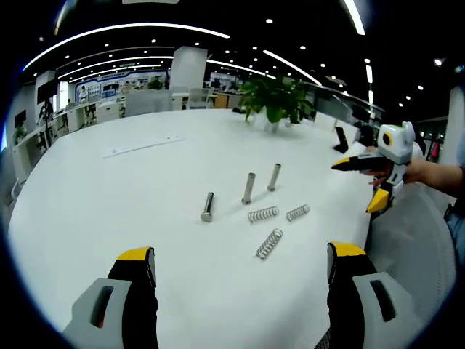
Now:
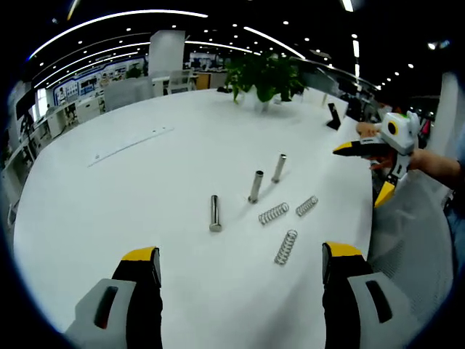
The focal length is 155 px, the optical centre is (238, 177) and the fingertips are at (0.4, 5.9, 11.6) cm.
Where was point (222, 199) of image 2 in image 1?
[218, 197]
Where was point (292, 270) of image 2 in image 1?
[273, 265]
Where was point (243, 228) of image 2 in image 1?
[231, 223]
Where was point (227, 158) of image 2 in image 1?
[229, 166]
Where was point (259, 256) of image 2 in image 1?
[242, 248]
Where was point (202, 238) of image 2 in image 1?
[191, 226]
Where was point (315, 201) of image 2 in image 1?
[307, 209]
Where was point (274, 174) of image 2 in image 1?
[270, 182]
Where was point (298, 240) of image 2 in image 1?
[284, 240]
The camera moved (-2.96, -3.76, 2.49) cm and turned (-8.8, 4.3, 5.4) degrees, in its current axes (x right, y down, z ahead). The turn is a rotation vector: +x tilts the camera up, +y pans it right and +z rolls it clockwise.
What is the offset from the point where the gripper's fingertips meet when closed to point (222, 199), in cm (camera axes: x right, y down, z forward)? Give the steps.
In image 1: (218, 197)
Lens distortion: small
Without the rotation = (218, 197) rotated by (8.8, -4.3, -5.4) degrees = (207, 176)
Parallax in y = 176 - 199 = -23 px
Pixels from centre = 176 - 177 = -1 px
Depth = (focal length · move down - pixels from centre · move ahead) / parallax = (155 · (-3.76) - (-1) · 2.49) / (-23) = (-582.8 - (-2.49)) / (-23) = -580.31 / (-23) = 25.2 cm
Right of the camera = (x - centre x) · depth / focal length = (222 - 238) · 25.2 / 155 = -2.6 cm
Down from the camera = (y - centre y) · depth / focal length = (199 - 177) · 25.2 / 155 = 3.6 cm
Offset = (right, down, depth) - fingertips = (-2.6, 3.6, 25.2) - (0.4, 5.9, 11.6) = (-3.0, -2.3, 13.6) cm
Between the fingers? no
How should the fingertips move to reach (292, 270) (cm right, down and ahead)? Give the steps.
In image 1: (273, 265)
Lens distortion: too large to triangulate
Depth ≈ 16.7 cm
Right of the camera ≈ 7.0 cm
Down from the camera ≈ 12.1 cm
Offset = (right, down, depth) - fingertips = (7.0, 12.1, 16.7) - (0.4, 5.9, 11.6) = (6.6, 6.2, 5.1) cm
Between the fingers? no
